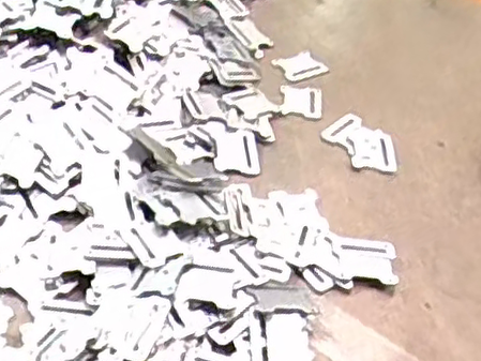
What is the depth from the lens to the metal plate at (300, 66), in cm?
80.1
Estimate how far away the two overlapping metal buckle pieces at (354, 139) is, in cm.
70.7
